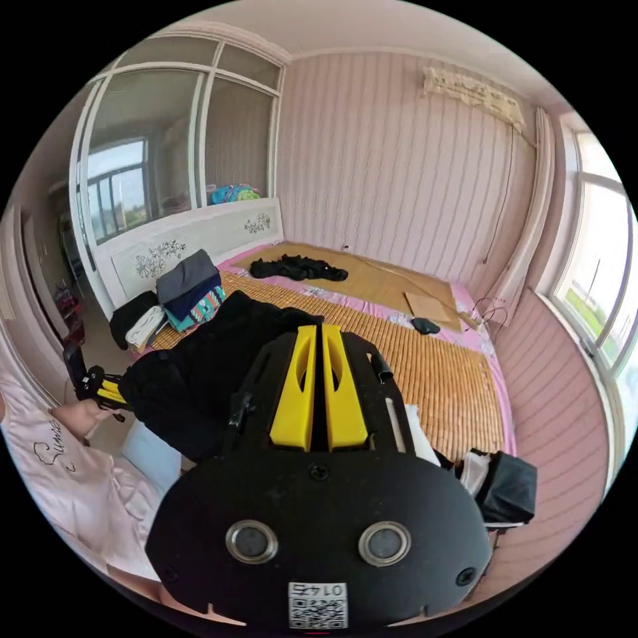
Could you figure out which of the point at [413, 359] and the point at [329, 258] is farther away? Return JSON. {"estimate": "point at [329, 258]"}
For the point at [241, 237] and the point at [442, 317], how much farther from the camera is the first, in centimeters? Return JSON. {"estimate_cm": 44}
Report the depth value at the point at [361, 244]. (Unit: centimeters) Return JSON. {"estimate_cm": 178}
